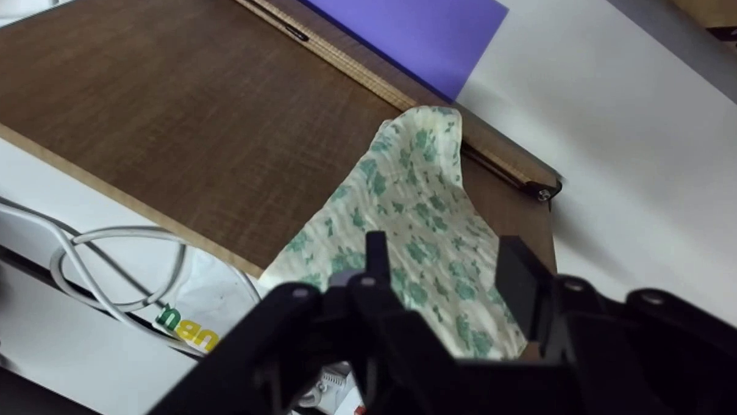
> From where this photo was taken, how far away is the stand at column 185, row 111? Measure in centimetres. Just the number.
27.2
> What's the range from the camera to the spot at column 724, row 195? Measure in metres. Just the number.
0.476
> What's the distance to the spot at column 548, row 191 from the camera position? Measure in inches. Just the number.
17.1
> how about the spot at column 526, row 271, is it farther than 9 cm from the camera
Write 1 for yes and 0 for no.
1
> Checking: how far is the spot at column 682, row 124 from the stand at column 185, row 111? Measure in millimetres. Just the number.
461
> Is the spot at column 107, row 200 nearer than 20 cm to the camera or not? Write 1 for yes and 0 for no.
0
